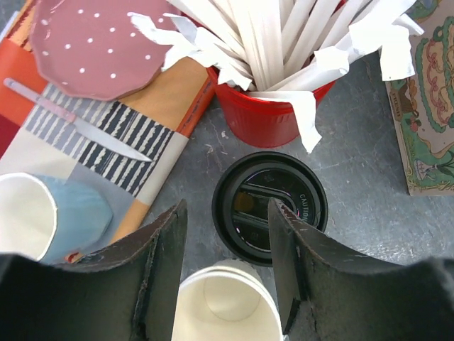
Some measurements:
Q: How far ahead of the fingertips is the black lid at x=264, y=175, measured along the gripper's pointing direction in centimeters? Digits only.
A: 4.8
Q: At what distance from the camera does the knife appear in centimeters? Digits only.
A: 35.3
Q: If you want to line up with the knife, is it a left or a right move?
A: left
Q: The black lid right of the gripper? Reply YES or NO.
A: YES
